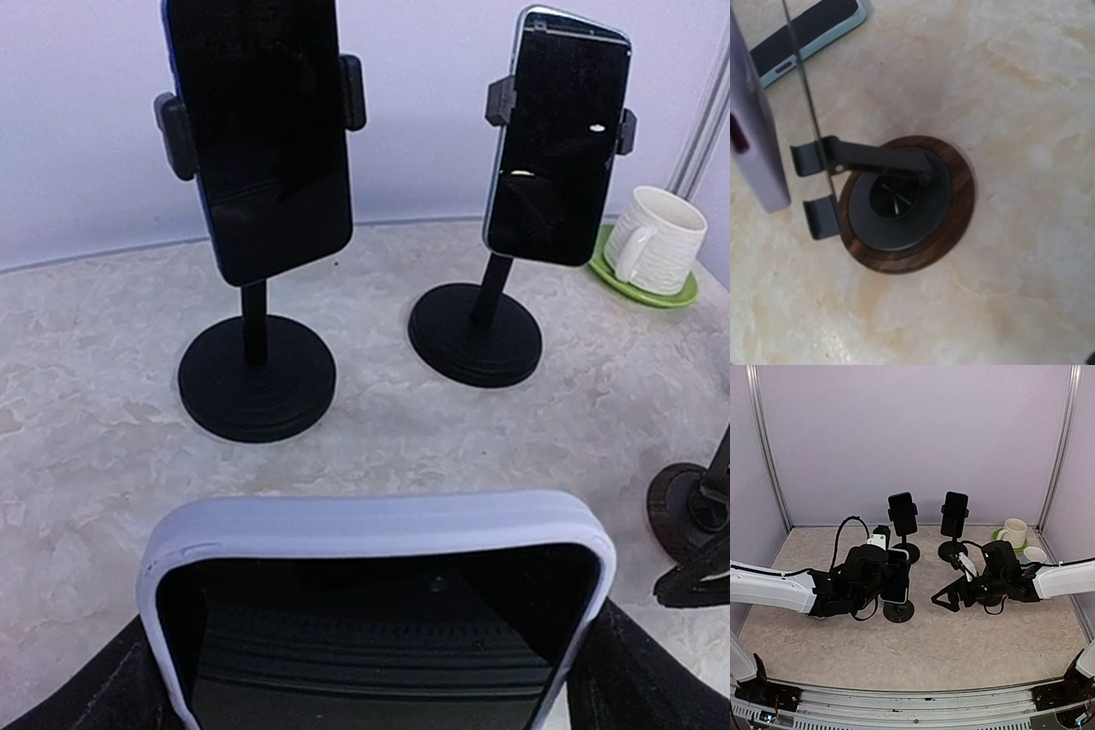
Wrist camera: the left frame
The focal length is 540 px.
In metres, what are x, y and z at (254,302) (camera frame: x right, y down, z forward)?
(-0.067, -0.039, 0.323)

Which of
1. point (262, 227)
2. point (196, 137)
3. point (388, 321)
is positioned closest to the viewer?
point (196, 137)

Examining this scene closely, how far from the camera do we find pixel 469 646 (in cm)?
8.0

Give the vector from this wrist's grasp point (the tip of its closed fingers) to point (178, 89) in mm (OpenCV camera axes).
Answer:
(-74, -158, 88)

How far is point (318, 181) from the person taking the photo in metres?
0.240

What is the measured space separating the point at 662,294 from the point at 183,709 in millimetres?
573

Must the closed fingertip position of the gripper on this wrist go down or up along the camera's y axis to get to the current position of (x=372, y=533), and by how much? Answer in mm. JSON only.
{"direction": "up", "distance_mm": 28}

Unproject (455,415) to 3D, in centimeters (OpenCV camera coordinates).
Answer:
(6.5, 3.6, 38.0)

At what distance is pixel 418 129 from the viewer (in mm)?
513

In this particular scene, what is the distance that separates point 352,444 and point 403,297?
16.5 centimetres

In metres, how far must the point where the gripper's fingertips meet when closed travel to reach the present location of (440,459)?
0.263

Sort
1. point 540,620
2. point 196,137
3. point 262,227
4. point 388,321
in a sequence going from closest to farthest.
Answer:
point 540,620 → point 196,137 → point 262,227 → point 388,321

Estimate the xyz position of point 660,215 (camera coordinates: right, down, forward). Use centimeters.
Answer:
(32.6, -16.5, 51.6)

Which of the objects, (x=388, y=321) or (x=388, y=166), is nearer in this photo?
(x=388, y=321)

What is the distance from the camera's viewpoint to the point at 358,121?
0.225 metres

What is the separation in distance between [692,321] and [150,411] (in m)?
0.529

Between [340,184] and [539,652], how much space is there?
218 millimetres

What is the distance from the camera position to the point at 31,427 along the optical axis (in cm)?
32.6

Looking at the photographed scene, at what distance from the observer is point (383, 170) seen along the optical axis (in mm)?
538

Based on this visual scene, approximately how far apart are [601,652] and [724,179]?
77.6 cm

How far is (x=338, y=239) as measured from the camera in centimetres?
26.6

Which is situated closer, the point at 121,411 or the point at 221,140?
the point at 221,140

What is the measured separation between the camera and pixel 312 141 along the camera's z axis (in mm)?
225

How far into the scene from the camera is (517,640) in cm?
8.0

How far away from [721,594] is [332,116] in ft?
0.923

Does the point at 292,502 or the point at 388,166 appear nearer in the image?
the point at 292,502

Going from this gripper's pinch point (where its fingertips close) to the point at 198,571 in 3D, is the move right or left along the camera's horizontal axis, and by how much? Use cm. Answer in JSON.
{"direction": "left", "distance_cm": 2.5}
